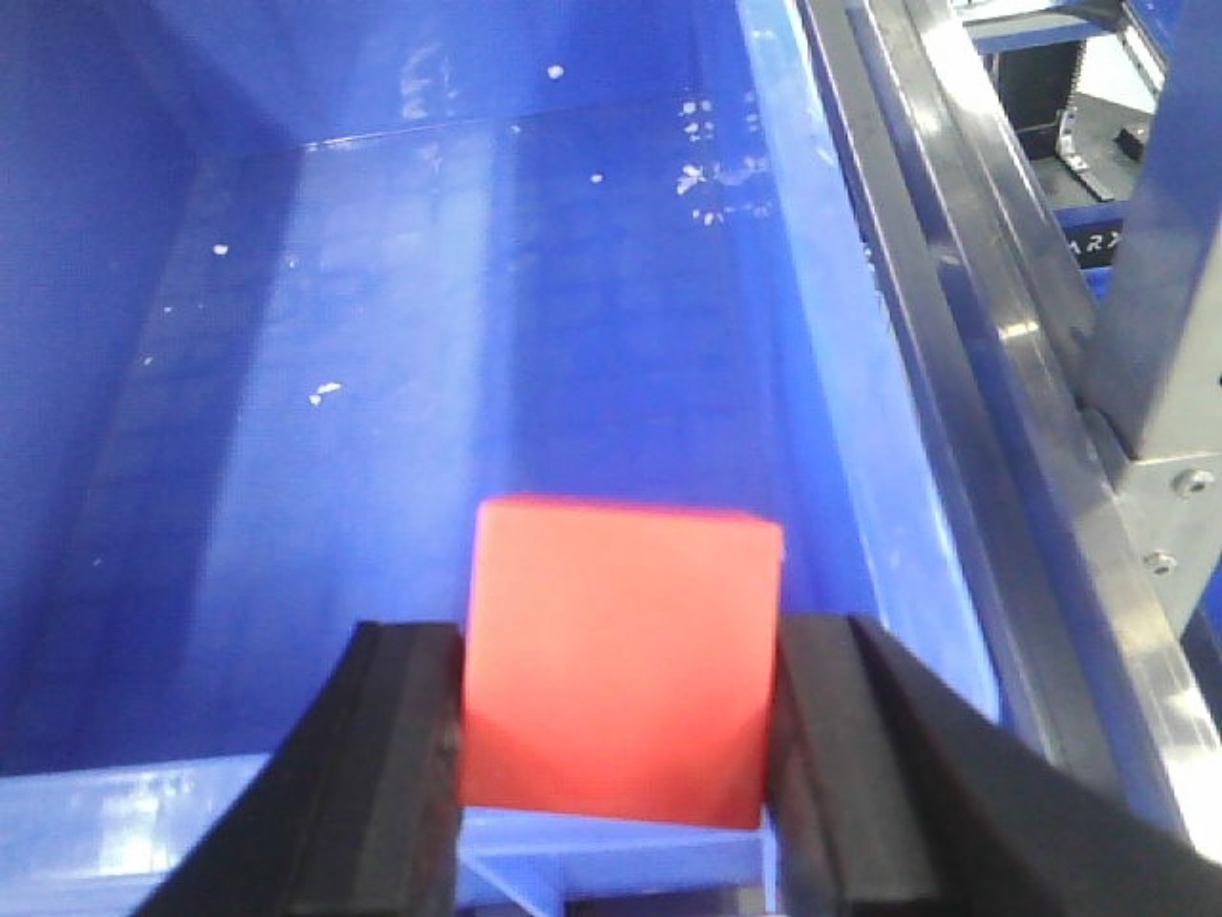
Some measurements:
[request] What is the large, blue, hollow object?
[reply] A plastic bin.
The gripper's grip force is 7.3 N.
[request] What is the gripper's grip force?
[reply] The gripper's grip force is 7.3 N.
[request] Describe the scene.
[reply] A gripper with two dark fingers holds a red block over the near edge of a blue bin. The bin is otherwise empty apart from small white marks or specks on its surfaces. Shiny metal rails and a metal post stand to the right.
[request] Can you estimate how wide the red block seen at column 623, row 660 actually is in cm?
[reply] 3
